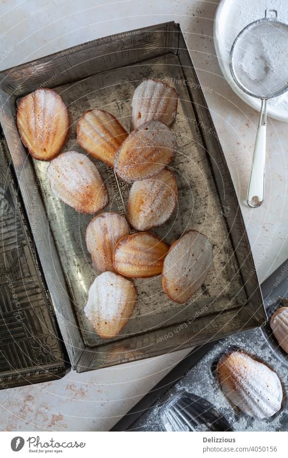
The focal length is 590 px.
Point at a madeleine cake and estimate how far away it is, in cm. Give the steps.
Location: (186, 266)
Edges: (173, 300), (199, 232)
Apparent span = √((199 − 173)² + (300 − 232)²) = 73 px
Physical span ≈ 7.4 cm
Distance = focal length × physical span ÷ apparent span = 590 × 7.4 ÷ 73 = 59.8 cm
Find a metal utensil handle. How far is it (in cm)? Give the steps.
Location: (258, 162)
Edges: (253, 207), (264, 98)
Apparent span = √((264 − 253)² + (207 − 98)²) = 110 px
Physical span ≈ 11.1 cm
Distance = focal length × physical span ÷ apparent span = 590 × 11.1 ÷ 110 = 59.5 cm
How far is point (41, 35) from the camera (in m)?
0.63
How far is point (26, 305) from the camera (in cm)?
60.8
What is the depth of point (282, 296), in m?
0.59
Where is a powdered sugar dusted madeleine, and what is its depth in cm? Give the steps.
Location: (42, 123)
Edges: (40, 89), (45, 160)
Apparent span = √((45 − 40)² + (160 − 89)²) = 71 px
Physical span ≈ 7.4 cm
Distance = focal length × physical span ÷ apparent span = 590 × 7.4 ÷ 71 = 61.5 cm
